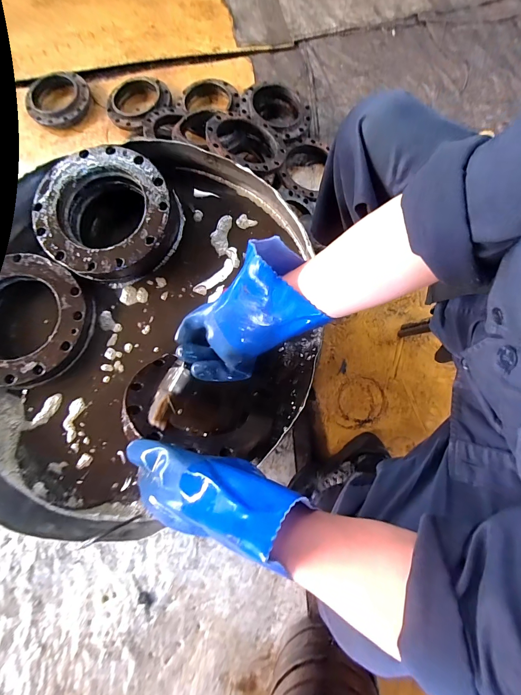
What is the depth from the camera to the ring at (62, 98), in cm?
104.0
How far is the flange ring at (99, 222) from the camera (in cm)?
50.4
